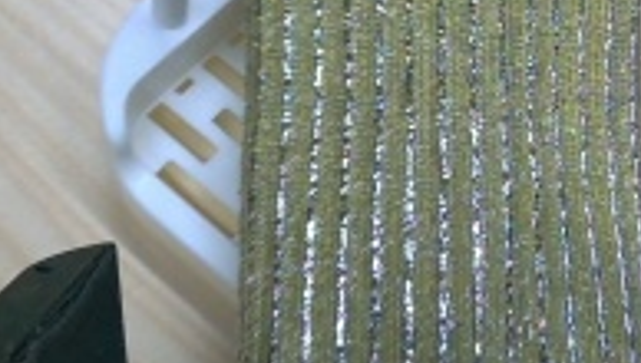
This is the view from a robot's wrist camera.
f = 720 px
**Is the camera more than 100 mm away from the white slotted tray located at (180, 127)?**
Yes

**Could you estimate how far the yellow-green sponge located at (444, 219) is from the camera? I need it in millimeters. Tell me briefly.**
In camera coordinates, the yellow-green sponge located at (444, 219) has a depth of 142 mm.

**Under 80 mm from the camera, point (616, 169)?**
No

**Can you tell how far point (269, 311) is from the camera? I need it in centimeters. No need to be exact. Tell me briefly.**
The camera is separated from point (269, 311) by 14 cm.

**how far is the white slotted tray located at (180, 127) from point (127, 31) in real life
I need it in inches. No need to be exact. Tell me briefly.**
From point (127, 31) to the white slotted tray located at (180, 127) it is 1 in.

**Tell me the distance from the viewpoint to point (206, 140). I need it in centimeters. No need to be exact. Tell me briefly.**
Point (206, 140) appears at a camera distance of 17 cm.

